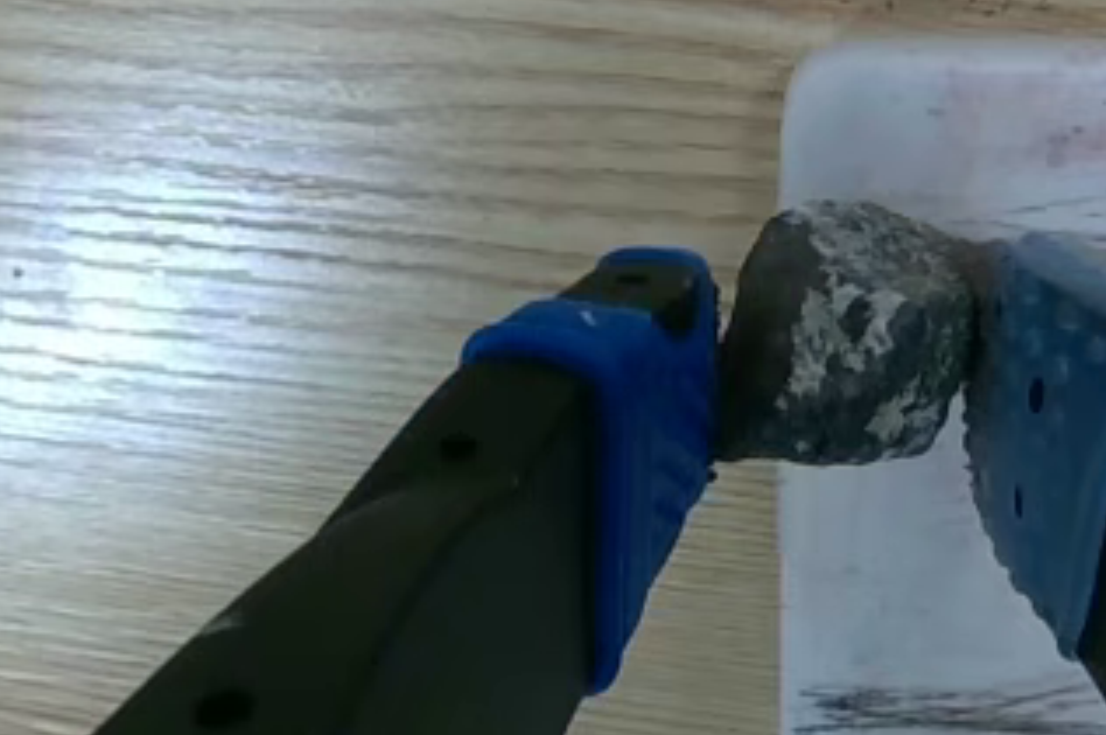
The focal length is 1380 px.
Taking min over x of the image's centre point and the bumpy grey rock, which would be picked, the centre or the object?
the centre
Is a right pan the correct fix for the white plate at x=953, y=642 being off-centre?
yes
